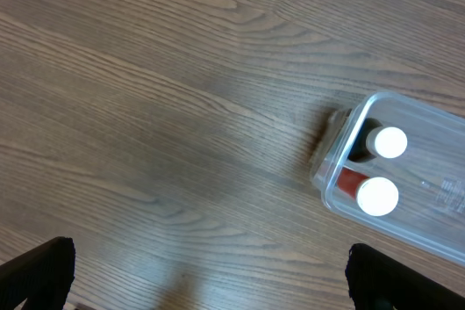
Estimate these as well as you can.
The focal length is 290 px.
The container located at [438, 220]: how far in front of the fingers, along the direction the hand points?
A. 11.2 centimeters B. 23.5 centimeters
B
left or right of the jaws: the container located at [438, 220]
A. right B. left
A
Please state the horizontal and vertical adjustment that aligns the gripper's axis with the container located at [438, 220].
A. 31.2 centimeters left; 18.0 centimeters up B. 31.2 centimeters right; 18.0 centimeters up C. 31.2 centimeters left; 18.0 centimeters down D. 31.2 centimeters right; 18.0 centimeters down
D
